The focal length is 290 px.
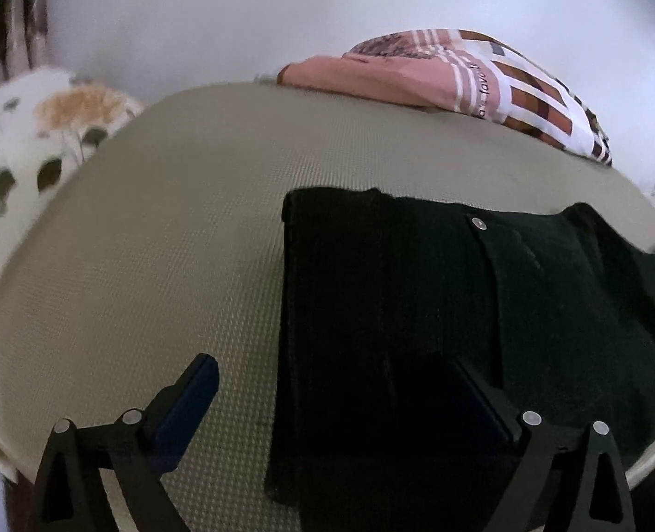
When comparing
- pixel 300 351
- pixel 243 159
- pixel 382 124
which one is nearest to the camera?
pixel 300 351

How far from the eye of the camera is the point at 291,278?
0.111 meters

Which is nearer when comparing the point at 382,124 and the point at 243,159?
the point at 243,159

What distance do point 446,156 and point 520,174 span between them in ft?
0.346

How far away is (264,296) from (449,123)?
369mm

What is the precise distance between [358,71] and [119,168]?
35.4cm

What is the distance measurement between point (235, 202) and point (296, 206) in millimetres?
100

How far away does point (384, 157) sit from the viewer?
0.262 meters

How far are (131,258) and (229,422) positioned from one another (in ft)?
0.442

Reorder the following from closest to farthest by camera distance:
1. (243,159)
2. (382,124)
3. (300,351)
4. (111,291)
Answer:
(300,351) → (111,291) → (243,159) → (382,124)

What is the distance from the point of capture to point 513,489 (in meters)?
0.038

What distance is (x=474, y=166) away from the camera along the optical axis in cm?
27.1

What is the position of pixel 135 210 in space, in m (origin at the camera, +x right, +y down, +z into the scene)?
(-0.164, -0.049, 0.201)

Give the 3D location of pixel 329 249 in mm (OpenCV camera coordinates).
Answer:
(1, -7, 118)

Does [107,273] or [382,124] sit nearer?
[107,273]

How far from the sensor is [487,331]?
0.109 meters

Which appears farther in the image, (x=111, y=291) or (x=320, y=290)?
(x=111, y=291)

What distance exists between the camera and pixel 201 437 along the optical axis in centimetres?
10.4

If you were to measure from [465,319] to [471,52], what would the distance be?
1.763 ft

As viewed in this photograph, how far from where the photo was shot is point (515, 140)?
342mm

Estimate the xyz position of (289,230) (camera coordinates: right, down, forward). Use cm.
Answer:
(-1.7, -1.5, 12.3)

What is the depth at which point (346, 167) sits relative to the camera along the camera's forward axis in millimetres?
245

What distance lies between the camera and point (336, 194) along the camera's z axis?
0.137 meters
